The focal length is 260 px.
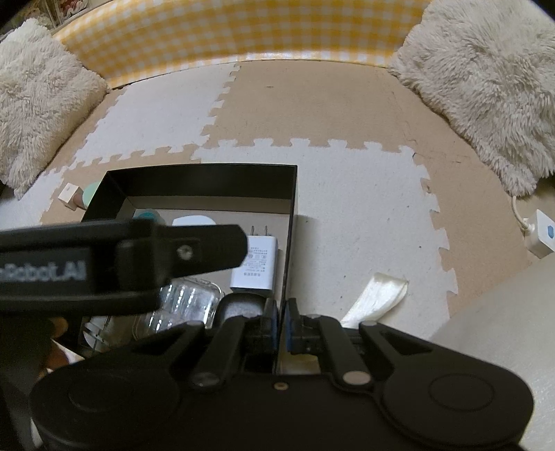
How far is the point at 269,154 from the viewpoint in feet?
0.999

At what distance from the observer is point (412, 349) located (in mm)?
67

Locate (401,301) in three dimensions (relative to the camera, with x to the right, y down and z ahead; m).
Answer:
(0.106, 0.055, 0.211)

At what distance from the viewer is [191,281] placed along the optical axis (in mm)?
217

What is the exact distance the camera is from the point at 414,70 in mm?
343

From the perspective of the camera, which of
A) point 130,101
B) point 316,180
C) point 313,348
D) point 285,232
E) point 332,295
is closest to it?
point 313,348

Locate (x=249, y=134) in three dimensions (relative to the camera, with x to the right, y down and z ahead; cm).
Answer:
(-4.5, -14.4, 32.6)

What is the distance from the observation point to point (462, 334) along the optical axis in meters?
0.150

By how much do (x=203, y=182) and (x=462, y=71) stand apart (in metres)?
0.392

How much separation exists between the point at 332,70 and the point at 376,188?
1.016ft

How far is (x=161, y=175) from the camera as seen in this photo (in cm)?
22.2

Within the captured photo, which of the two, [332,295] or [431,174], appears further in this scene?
[431,174]

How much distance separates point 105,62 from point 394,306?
0.759m

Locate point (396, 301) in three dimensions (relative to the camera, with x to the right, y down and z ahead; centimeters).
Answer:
(9.5, 5.1, 19.8)

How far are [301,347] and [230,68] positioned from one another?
21.51 inches

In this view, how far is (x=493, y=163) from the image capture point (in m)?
0.275

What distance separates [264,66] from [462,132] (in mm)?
391

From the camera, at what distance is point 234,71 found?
43.5 cm

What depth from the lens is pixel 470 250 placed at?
23.0cm

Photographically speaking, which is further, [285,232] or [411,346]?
[285,232]

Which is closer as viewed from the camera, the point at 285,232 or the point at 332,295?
the point at 332,295

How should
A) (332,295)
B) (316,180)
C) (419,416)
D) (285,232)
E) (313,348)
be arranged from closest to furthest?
1. (419,416)
2. (313,348)
3. (332,295)
4. (285,232)
5. (316,180)

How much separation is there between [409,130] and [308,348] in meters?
0.353
